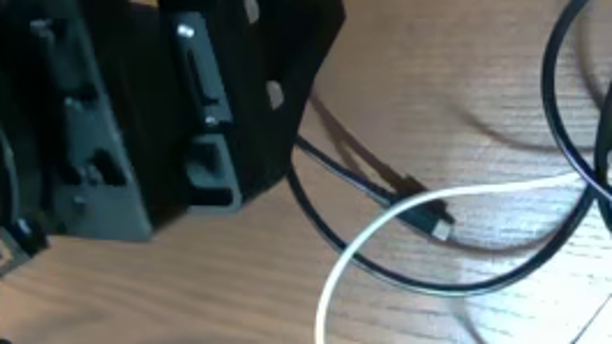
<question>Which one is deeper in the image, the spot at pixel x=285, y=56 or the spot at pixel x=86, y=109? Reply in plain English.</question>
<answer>Of the spot at pixel x=86, y=109 and the spot at pixel x=285, y=56, the one farther from the camera is the spot at pixel x=285, y=56.</answer>
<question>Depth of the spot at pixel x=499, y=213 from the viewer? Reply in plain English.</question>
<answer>The spot at pixel x=499, y=213 sits 287 mm from the camera.</answer>
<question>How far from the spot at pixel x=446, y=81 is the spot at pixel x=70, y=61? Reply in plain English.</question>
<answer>The spot at pixel x=70, y=61 and the spot at pixel x=446, y=81 sit about 165 mm from each other.</answer>
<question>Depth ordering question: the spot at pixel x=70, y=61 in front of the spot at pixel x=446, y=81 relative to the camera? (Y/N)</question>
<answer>Y</answer>
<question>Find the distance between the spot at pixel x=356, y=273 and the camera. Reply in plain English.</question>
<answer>The depth of the spot at pixel x=356, y=273 is 329 mm.</answer>
